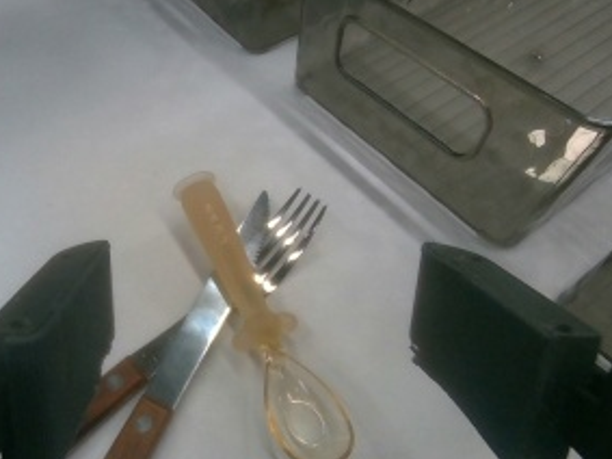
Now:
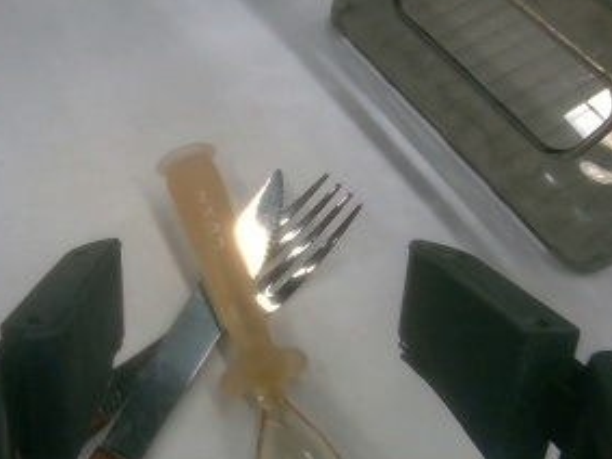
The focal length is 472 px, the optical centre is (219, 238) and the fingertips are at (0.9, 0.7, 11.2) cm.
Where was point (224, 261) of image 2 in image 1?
[230, 255]
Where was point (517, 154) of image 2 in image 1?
[445, 166]
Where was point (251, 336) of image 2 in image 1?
[254, 306]
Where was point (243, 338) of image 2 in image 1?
[248, 309]
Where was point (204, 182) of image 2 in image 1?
[209, 198]
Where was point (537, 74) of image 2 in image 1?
[455, 110]
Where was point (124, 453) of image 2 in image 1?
[162, 398]
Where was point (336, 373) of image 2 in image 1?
[321, 334]
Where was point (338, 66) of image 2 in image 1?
[304, 116]
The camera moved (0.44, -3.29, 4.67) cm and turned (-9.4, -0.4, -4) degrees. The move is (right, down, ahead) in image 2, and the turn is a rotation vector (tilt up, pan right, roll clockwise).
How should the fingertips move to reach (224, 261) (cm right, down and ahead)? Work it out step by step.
Same point in image 1: (230, 255)
Lens distortion: small
With the camera's turn undone = (230, 255) rotated by (9.4, 0.4, 4) degrees = (235, 178)
Shift in y = 178 - 261 = -83 px
Pixels from centre = 178 - 238 = -60 px
Depth = (focal length * move down - pixels from centre * move ahead) / shift = (472 * (-3.29) - (-60) * 4.67) / (-83) = (-1552.88 - (-280.2)) / (-83) = -1272.68 / (-83) = 15.3 cm
Right of the camera = (x - centre x) * depth / focal length = (224 - 219) * 15.3 / 472 = 0.2 cm
Down from the camera = (y - centre y) * depth / focal length = (261 - 238) * 15.3 / 472 = 0.7 cm
Offset = (right, down, depth) - fingertips = (0.2, 0.7, 15.3) - (0.9, 0.7, 11.2) = (-0.7, 0.0, 4.1) cm
Between the fingers? no
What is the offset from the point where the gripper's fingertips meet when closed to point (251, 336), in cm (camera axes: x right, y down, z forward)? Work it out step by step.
Same point in image 1: (254, 306)
Lens distortion: small
With the camera's turn undone = (254, 306) rotated by (9.4, 0.4, 4) degrees = (255, 231)
Shift in y = 231 - 336 = -105 px
Pixels from centre = 231 - 238 = -7 px
Depth = (focal length * move down - pixels from centre * move ahead) / shift = (472 * (-3.29) - (-7) * 4.67) / (-105) = (-1552.88 - (-32.69)) / (-105) = -1520.19 / (-105) = 14.5 cm
Right of the camera = (x - centre x) * depth / focal length = (251 - 219) * 14.5 / 472 = 1.0 cm
Down from the camera = (y - centre y) * depth / focal length = (336 - 238) * 14.5 / 472 = 3.0 cm
Offset = (right, down, depth) - fingertips = (1.0, 3.0, 14.5) - (0.9, 0.7, 11.2) = (0.1, 2.3, 3.3) cm
Between the fingers? no
